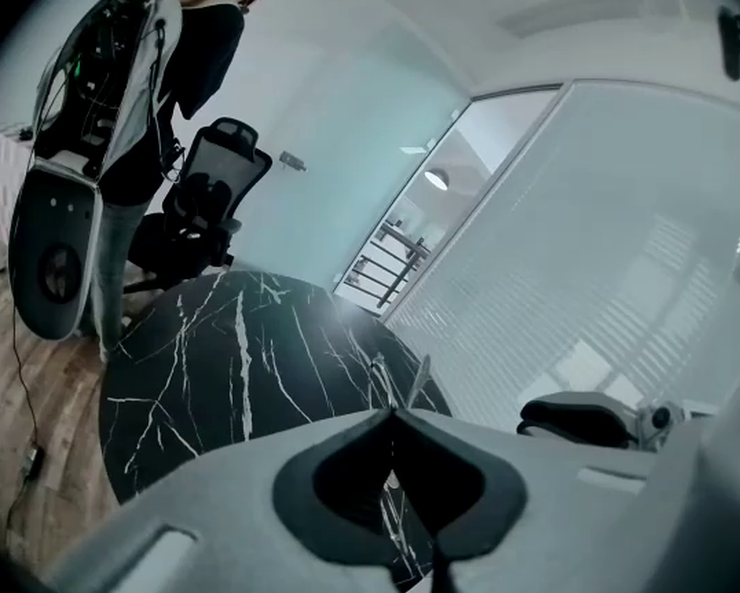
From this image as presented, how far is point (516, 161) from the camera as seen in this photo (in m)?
0.76

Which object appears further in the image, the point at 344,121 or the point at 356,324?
the point at 344,121

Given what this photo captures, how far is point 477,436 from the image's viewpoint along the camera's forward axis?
6.4 centimetres

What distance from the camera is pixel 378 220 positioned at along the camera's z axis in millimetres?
1795

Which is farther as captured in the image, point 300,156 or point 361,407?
point 300,156

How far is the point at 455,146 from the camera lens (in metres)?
1.77

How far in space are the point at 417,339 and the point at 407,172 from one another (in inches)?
57.57

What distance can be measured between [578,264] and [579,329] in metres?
0.20

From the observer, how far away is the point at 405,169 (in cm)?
160.8

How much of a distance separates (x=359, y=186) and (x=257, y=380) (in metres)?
1.64

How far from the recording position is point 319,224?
5.514 feet

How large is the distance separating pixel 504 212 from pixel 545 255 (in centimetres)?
29.0

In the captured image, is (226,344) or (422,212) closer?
(226,344)

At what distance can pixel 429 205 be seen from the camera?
2.16 m

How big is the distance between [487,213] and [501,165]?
30.5 cm

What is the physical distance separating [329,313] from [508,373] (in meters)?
0.59

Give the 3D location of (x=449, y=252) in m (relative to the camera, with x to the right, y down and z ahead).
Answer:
(0.368, -0.211, 0.922)

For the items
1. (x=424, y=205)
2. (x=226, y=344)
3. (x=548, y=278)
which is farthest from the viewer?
(x=424, y=205)

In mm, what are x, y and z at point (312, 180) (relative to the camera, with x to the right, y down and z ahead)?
(-447, -886, 1481)

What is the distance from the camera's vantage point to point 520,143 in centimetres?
75.3

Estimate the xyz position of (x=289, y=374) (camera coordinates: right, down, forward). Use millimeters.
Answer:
(-162, 154, 386)

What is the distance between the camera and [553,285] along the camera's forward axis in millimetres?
496

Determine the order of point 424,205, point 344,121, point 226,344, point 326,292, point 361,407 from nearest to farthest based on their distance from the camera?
point 226,344 → point 361,407 → point 326,292 → point 344,121 → point 424,205
